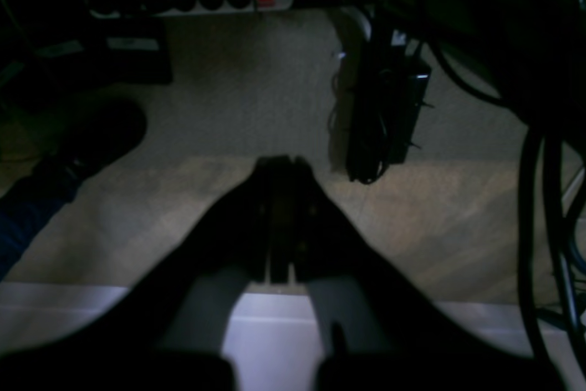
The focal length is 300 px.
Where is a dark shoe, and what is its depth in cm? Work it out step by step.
Location: (100, 143)
Opposite edges: (68, 168), (141, 110)
Span in the image = sqrt((141 - 68)**2 + (168 - 110)**2) = 93 px
True span ~ 22.9 cm
Distance = focal length * true span / span in the image = 300 * 22.9 / 93 = 73.9 cm
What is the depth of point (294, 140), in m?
0.80
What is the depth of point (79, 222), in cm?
103.3
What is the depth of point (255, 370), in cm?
114.7
